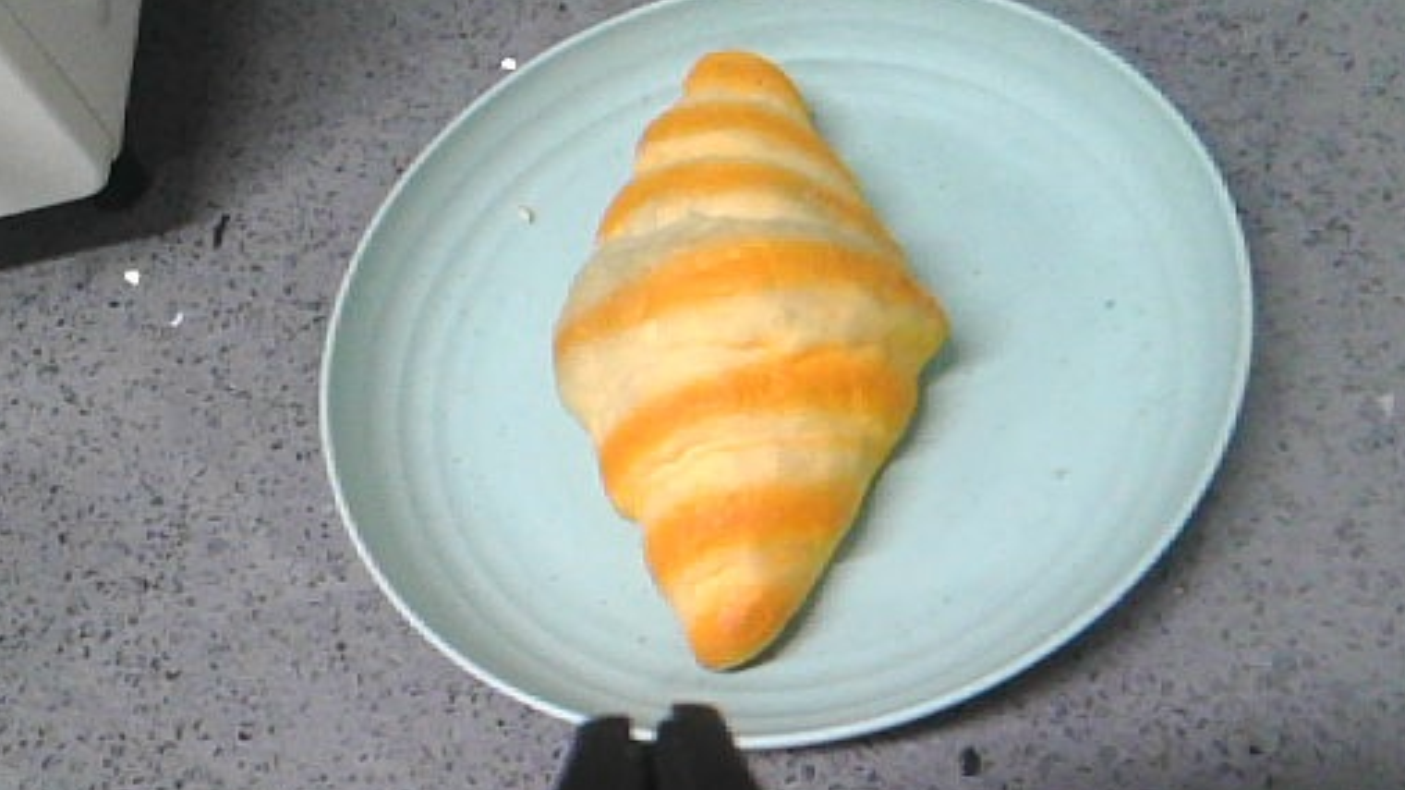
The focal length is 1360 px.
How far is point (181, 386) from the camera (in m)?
0.357
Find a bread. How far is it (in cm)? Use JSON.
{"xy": [749, 350], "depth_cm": 27.0}
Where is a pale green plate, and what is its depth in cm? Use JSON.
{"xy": [1068, 447], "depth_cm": 29.0}
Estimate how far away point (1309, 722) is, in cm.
25.4
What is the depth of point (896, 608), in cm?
27.9
